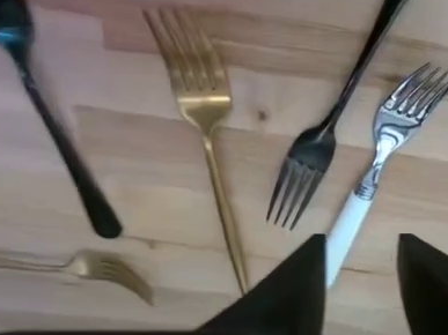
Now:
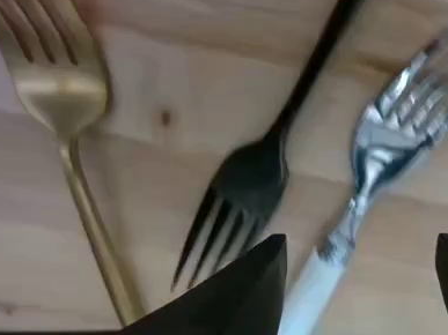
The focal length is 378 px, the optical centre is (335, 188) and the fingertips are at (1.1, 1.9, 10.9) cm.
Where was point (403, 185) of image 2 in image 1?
[406, 148]
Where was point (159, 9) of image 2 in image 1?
[261, 55]
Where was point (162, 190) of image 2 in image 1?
[257, 160]
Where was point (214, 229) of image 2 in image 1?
[290, 183]
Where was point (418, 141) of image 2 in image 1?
[413, 123]
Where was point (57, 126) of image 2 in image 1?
[201, 125]
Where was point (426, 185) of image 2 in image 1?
[421, 147]
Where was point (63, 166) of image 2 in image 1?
[204, 149]
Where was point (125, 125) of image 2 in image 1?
[236, 121]
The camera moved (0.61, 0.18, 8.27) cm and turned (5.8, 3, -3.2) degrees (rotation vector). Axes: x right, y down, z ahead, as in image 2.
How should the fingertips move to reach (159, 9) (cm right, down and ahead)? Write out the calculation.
Same point in image 1: (261, 55)
Lens distortion: small
Corrected for the turn = (261, 55) rotated by (-5.8, -3, 3.2) degrees = (249, 91)
Disparity in x = 249 - 159 = 90 px
Pixels from centre = 249 - 335 = -86 px
Depth = (focal length * move right - pixels from centre * move ahead) / disparity = (378 * 0.61 - (-86) * 8.27) / 90 = (230.58 - (-711.22)) / 90 = 941.8 / 90 = 10.5 cm
Right of the camera = (x - centre x) * depth / focal length = (159 - 335) * 10.5 / 378 = -4.9 cm
Down from the camera = (y - centre y) * depth / focal length = (9 - 188) * 10.5 / 378 = -5.0 cm
From the fingertips = (right, down, depth) - fingertips = (-4.9, -5.0, 10.5) - (1.1, 1.9, 10.9) = (-6.0, -6.9, -0.4) cm
Between the fingers? no
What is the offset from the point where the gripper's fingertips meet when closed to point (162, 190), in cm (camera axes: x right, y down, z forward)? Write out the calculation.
Same point in image 1: (257, 160)
Lens distortion: small
Corrected for the turn = (257, 160) rotated by (-5.8, -3, 3.2) degrees = (237, 193)
Disparity in x = 237 - 162 = 75 px
Pixels from centre = 237 - 335 = -98 px
Depth = (focal length * move right - pixels from centre * move ahead) / disparity = (378 * 0.61 - (-98) * 8.27) / 75 = (230.58 - (-810.46)) / 75 = 1041.04 / 75 = 13.9 cm
Right of the camera = (x - centre x) * depth / focal length = (162 - 335) * 13.9 / 378 = -6.4 cm
Down from the camera = (y - centre y) * depth / focal length = (190 - 188) * 13.9 / 378 = 0.1 cm
From the fingertips = (right, down, depth) - fingertips = (-6.4, 0.1, 13.9) - (1.1, 1.9, 10.9) = (-7.5, -1.8, 3.0) cm
Between the fingers? no
